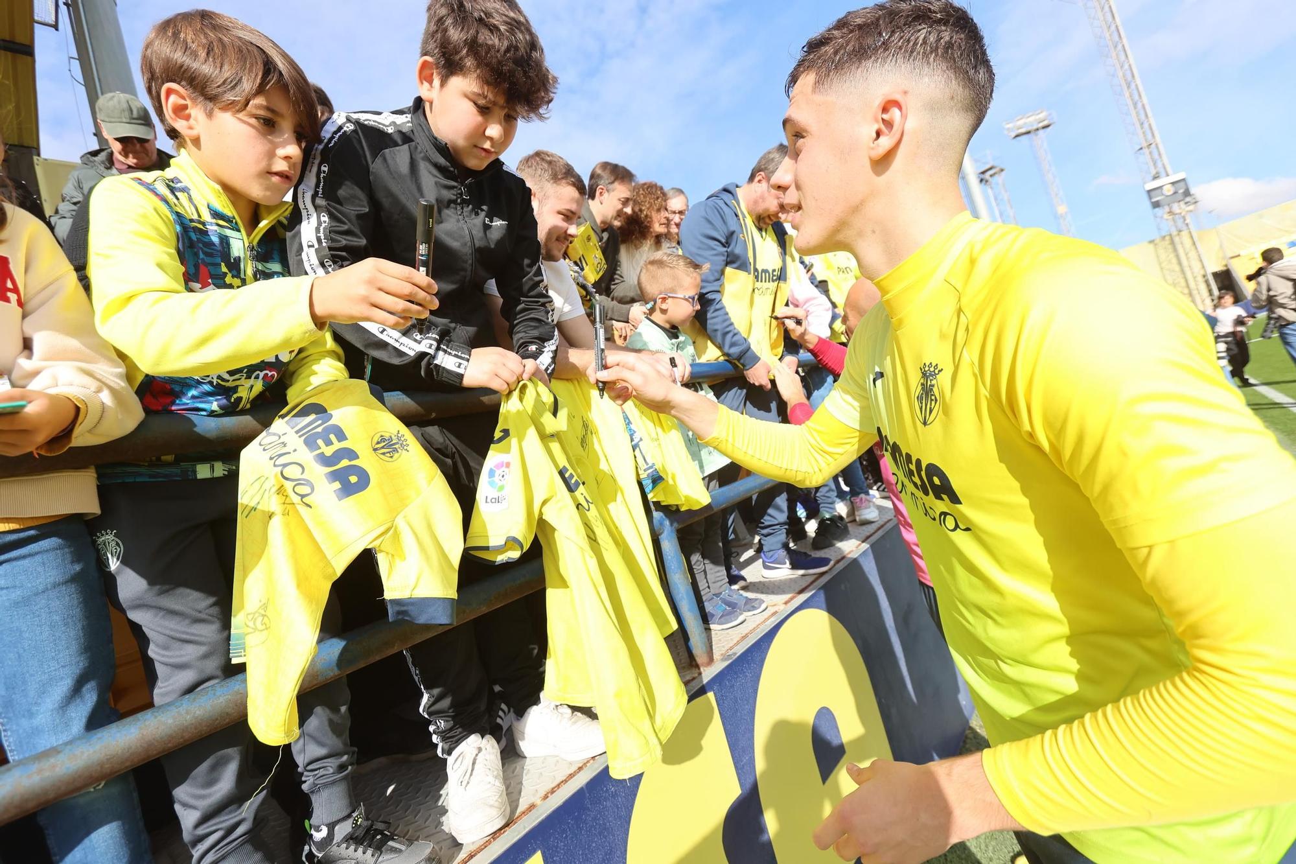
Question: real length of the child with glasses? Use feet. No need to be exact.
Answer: Roughly 4 feet.

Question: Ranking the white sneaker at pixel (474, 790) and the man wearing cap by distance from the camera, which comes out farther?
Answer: The man wearing cap is further.

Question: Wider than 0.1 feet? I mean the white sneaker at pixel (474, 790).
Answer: yes

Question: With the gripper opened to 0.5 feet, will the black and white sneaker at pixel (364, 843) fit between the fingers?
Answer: yes

